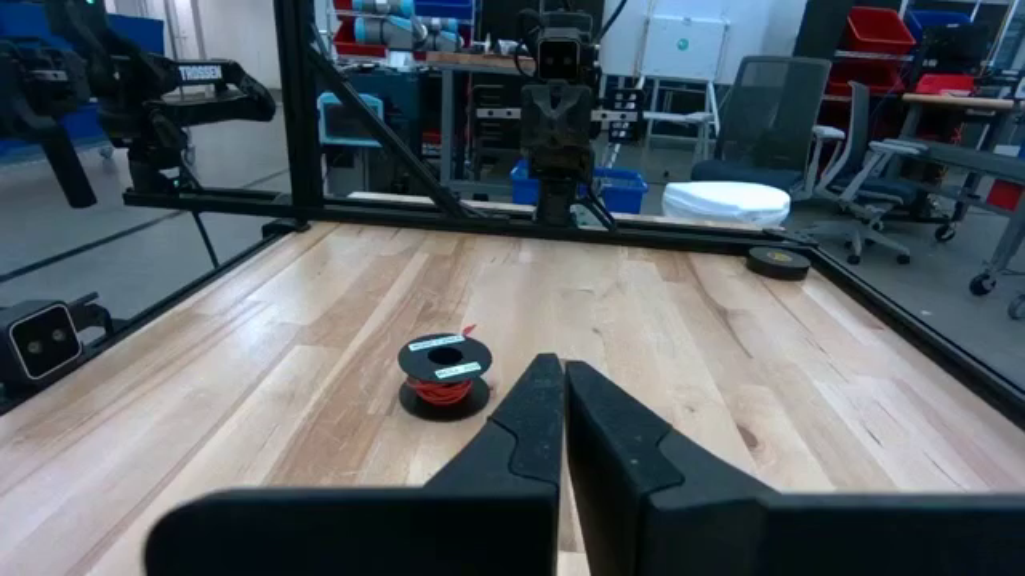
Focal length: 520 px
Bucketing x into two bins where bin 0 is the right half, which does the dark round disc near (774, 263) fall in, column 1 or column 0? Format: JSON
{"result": "column 0"}

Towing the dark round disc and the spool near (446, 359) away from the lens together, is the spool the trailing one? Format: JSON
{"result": "yes"}

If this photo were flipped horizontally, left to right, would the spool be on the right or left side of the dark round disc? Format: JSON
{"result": "right"}

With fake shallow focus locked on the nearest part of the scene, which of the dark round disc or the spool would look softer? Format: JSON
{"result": "the dark round disc"}

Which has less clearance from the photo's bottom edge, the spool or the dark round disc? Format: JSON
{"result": "the spool"}

